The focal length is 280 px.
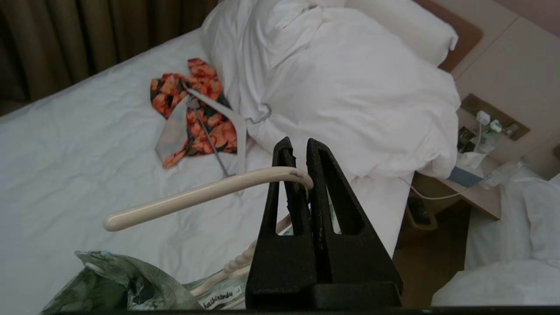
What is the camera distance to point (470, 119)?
1511 millimetres

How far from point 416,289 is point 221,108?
1.37 meters

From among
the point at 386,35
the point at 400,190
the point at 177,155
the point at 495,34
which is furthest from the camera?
the point at 495,34

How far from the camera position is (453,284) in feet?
3.54

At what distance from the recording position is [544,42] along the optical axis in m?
1.21

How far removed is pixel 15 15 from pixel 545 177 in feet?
8.63

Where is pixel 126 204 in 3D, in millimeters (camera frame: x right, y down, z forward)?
(-416, 128, 756)

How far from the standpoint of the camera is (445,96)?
103.1 cm

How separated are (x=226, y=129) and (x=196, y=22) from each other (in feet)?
4.75

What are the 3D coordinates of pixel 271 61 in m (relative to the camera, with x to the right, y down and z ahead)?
(-0.032, -0.309, 0.917)

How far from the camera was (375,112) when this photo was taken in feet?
2.99

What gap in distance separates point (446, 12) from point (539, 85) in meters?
0.55

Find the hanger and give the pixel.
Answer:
[196, 194]

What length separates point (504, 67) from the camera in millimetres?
1326

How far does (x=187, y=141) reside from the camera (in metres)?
0.90

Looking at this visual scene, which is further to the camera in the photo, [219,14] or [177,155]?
[219,14]

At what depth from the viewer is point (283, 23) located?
0.90 meters

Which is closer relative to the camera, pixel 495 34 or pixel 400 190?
pixel 400 190
